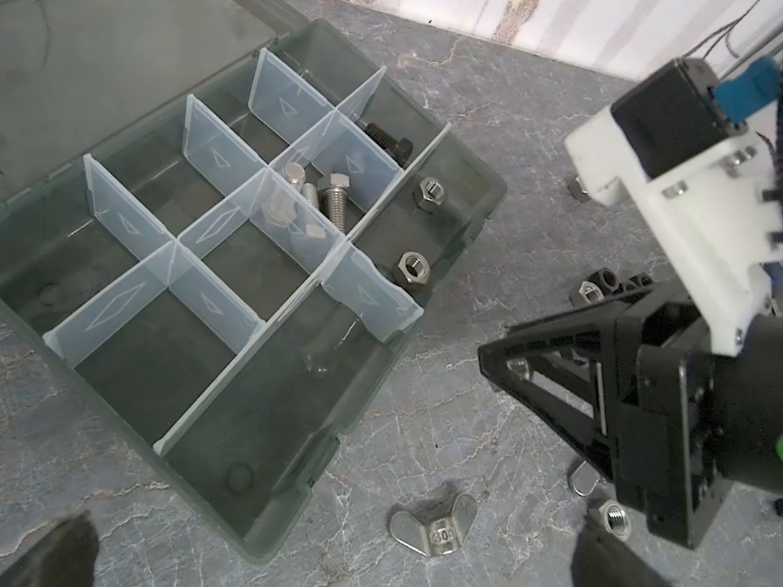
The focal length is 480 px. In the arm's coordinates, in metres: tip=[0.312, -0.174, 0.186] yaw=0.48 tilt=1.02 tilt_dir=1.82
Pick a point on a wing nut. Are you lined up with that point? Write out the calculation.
Wing nut: pixel (432, 526)
Where the gripper would land if it went straight down: (200, 553)
Offset right in the image ~ 0.126 m
Offset up in the image ~ 0.012 m
Image right, in the arm's axes = (cos(yaw), sin(yaw)) = (cos(0.48), sin(0.48)) = (0.887, 0.462)
Image up, in the arm's axes = (-sin(yaw), cos(yaw)) = (-0.462, 0.887)
Move = offset right * image right + offset up * image up = 0.126 * (0.887, 0.462) + 0.012 * (-0.462, 0.887) = (0.106, 0.069) m
Target = tip + move = (0.312, -0.174) + (0.106, 0.069) = (0.418, -0.105) m
Length of the move = sqrt(0.106**2 + 0.069**2) = 0.126 m
Lined up (within 0.02 m)? 0.126 >= 0.02, so no
